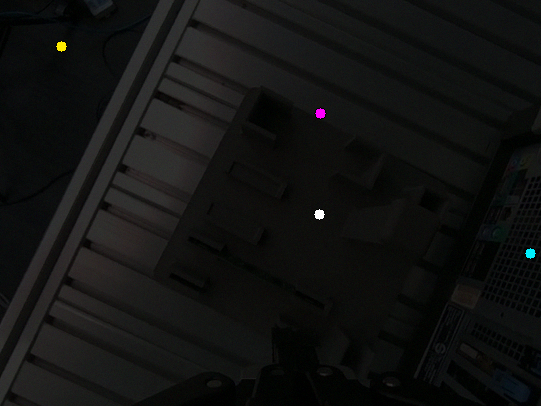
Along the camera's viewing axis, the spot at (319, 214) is 0.363 m out.
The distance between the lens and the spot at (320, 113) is 0.373 m.
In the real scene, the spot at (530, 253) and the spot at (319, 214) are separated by 0.170 m, point to point.
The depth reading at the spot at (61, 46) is 1.193 m.
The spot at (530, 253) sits 0.279 m from the camera.
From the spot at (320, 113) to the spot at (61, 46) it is 1.161 m.
